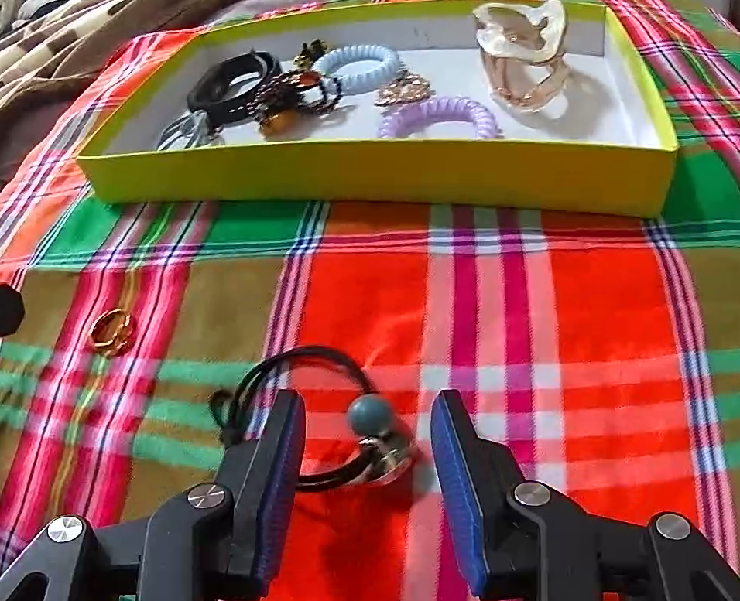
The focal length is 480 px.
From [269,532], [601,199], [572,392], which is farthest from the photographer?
[601,199]

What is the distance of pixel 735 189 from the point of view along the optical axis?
0.520 feet

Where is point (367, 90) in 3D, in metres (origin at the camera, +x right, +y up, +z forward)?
(-0.001, 0.113, 0.241)

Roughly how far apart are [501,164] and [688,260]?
7.9 centimetres

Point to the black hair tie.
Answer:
(306, 378)

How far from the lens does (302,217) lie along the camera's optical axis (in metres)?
0.193

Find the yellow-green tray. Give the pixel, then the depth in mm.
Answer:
(368, 173), 177 mm

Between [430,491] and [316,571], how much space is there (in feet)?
0.124

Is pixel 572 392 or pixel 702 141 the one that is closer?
pixel 572 392

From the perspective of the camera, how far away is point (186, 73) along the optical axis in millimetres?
284

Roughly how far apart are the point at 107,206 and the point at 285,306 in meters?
0.144

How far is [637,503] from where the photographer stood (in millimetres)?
108

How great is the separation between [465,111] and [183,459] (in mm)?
186

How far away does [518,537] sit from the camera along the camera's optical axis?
0.238ft

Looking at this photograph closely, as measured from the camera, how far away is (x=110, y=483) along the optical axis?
0.136 metres

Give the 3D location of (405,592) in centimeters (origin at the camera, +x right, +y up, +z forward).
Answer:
(0.9, -7.5, 10.6)

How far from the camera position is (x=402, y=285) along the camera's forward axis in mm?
164

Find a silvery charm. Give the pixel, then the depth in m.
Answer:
(392,459), 0.124 m

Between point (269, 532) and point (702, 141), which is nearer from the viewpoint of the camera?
point (269, 532)

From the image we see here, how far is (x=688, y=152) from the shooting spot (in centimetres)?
17.7
